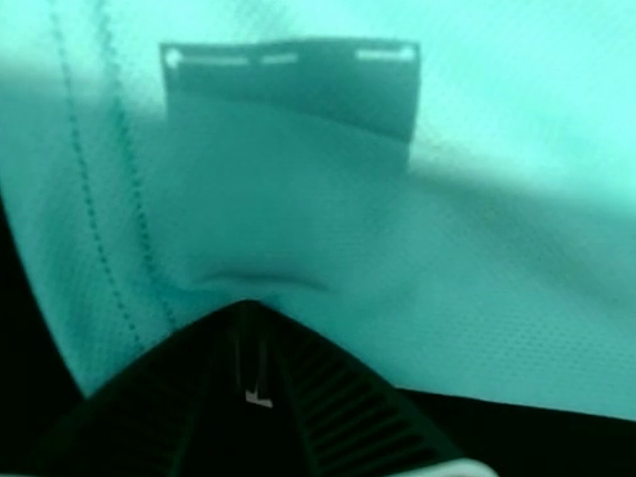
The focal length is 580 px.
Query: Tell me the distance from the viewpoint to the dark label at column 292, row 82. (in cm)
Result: 10.6 centimetres
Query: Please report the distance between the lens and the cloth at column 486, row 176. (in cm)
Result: 11.5 centimetres
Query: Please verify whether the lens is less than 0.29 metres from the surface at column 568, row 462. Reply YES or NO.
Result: YES
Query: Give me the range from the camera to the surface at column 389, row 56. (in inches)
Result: 4.2 inches
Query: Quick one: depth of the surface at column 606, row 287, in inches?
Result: 5.0 inches
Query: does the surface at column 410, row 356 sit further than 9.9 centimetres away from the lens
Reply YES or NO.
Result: YES
